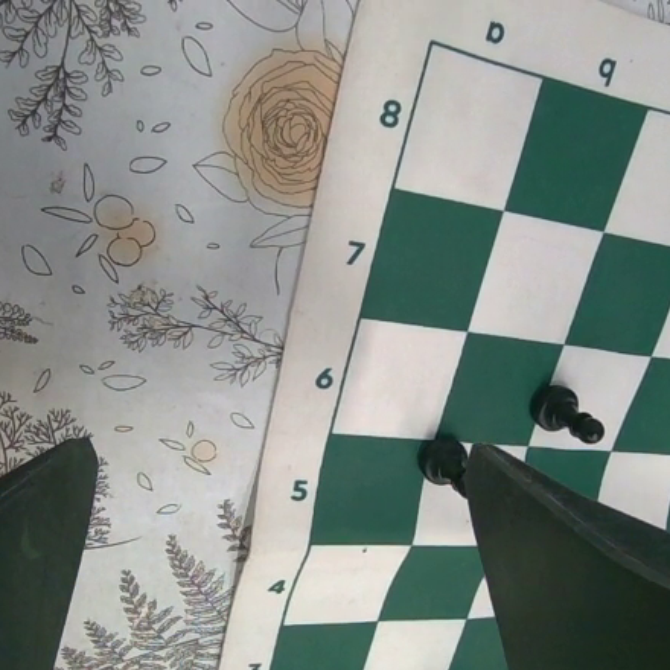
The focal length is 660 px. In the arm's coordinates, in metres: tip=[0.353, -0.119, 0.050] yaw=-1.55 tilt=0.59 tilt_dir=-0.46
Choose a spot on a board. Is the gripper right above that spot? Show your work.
Board: pixel (545, 488)
Going straight down, the gripper lands at: (239, 387)
Gap right in the image ≈ 0.032 m
Gap up in the image ≈ 0.012 m, after correcting for the viewing angle (in raw pixels, the point is below the landing spot)
Image right, in the arm's axes = (cos(yaw), sin(yaw)) = (cos(-1.55), sin(-1.55)) = (0.021, -1.000)
Image up, in the arm's axes = (-sin(yaw), cos(yaw)) = (1.000, 0.021)
Move = gap right × image right + gap up × image up = 0.032 × (0.021, -1.000) + 0.012 × (1.000, 0.021) = (0.013, -0.032) m
Target = tip + move = (0.353, -0.119) + (0.013, -0.032) = (0.366, -0.151) m
Length of the move = √(0.013² + (-0.032)²) = 0.035 m
Lined up (within 0.02 m)? 0.035 ≥ 0.02, so no
